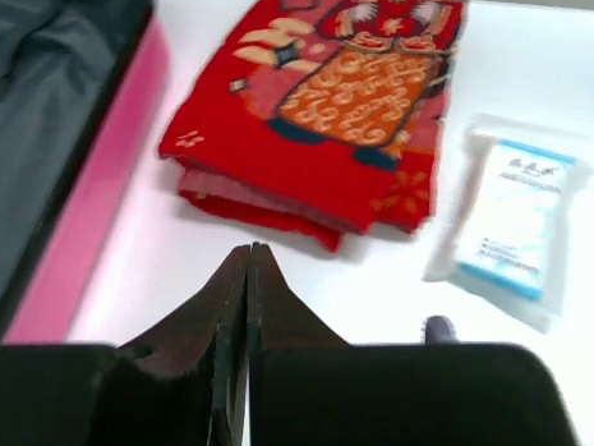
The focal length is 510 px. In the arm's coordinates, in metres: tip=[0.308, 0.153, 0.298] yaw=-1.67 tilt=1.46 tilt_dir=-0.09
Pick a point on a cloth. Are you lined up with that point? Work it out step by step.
Cloth: pixel (337, 97)
Spot straight below the gripper: (305, 413)
Gap right in the picture ≈ 0.045 m
Gap up in the picture ≈ 0.257 m
Picture right, in the arm's axes = (cos(yaw), sin(yaw)) = (cos(-1.67), sin(-1.67)) = (-0.099, -0.995)
Picture up, in the arm's axes = (-sin(yaw), cos(yaw)) = (0.995, -0.099)
Move = gap right * picture right + gap up * picture up = 0.045 * (-0.099, -0.995) + 0.257 * (0.995, -0.099) = (0.251, -0.070) m
Target = tip + move = (0.308, 0.153) + (0.251, -0.070) = (0.559, 0.083) m
Distance to move = sqrt(0.251^2 + (-0.070)^2) = 0.261 m
Lined up (within 0.02 m)? 0.261 >= 0.02, so no
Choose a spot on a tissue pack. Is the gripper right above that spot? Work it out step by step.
Tissue pack: pixel (516, 215)
Spot straight below the gripper: (305, 413)
Gap right in the picture ≈ 0.176 m
Gap up in the picture ≈ 0.134 m
Picture right, in the arm's axes = (cos(yaw), sin(yaw)) = (cos(-1.67), sin(-1.67)) = (-0.099, -0.995)
Picture up, in the arm's axes = (-sin(yaw), cos(yaw)) = (0.995, -0.099)
Move = gap right * picture right + gap up * picture up = 0.176 * (-0.099, -0.995) + 0.134 * (0.995, -0.099) = (0.116, -0.188) m
Target = tip + move = (0.308, 0.153) + (0.116, -0.188) = (0.424, -0.035) m
Distance to move = sqrt(0.116^2 + (-0.188)^2) = 0.221 m
Lined up (within 0.02 m)? 0.221 >= 0.02, so no
